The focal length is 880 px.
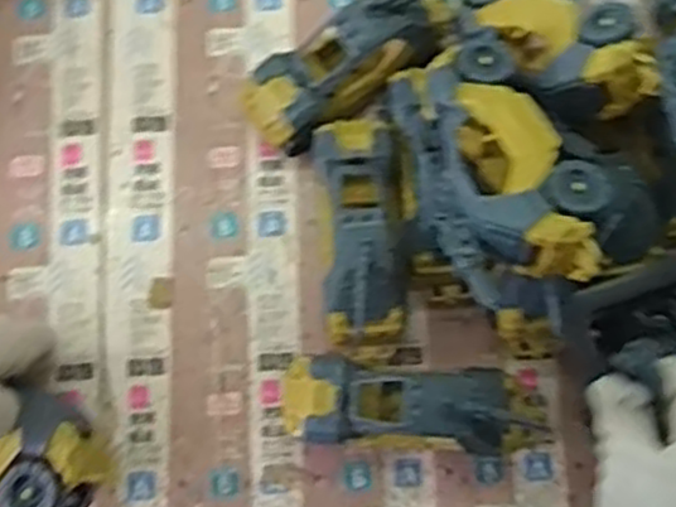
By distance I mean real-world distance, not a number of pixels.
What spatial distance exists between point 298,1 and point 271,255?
21.5 centimetres

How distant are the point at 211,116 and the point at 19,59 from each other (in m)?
0.160

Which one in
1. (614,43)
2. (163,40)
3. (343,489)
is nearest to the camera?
(614,43)

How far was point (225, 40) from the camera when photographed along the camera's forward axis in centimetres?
71.2

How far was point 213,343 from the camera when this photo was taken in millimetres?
659

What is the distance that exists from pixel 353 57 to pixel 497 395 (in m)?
0.258

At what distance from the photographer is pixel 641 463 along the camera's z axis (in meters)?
0.418

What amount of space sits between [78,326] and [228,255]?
12.2 centimetres

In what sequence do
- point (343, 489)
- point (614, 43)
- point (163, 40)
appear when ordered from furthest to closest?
1. point (163, 40)
2. point (343, 489)
3. point (614, 43)

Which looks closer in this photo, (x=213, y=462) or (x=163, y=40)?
(x=213, y=462)

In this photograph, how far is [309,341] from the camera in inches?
25.91

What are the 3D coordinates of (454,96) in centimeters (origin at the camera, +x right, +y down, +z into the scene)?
(7.6, -10.2, 56.6)

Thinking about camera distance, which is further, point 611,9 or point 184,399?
point 184,399

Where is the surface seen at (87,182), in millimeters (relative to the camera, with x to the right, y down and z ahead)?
(-194, -55, 689)

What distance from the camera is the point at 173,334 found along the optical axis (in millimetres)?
663

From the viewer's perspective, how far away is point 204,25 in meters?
0.716

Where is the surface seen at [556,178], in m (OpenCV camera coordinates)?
(0.133, -0.046, 0.527)

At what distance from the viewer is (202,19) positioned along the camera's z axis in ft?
2.348

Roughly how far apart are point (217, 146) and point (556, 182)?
0.935 ft

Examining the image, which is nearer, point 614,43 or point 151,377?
point 614,43

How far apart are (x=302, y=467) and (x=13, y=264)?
266 millimetres

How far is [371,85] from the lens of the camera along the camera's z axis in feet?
2.183

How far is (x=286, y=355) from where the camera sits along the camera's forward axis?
0.658 meters
